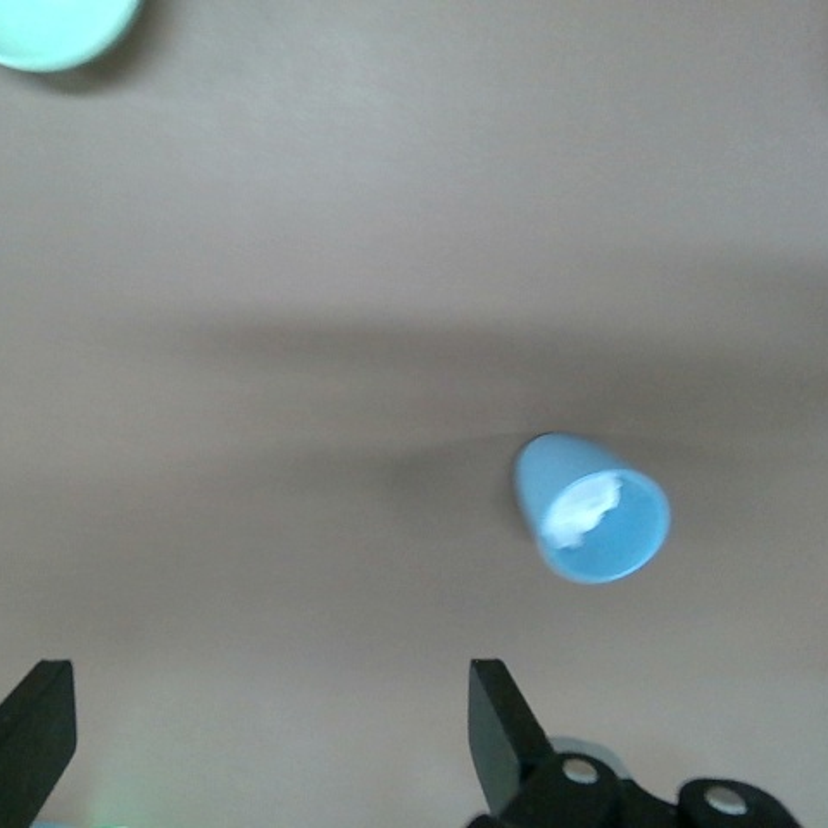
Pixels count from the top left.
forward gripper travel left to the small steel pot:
can't see any small steel pot
the upright blue cup at x=590, y=509 sideways correction:
right: 8.4 in
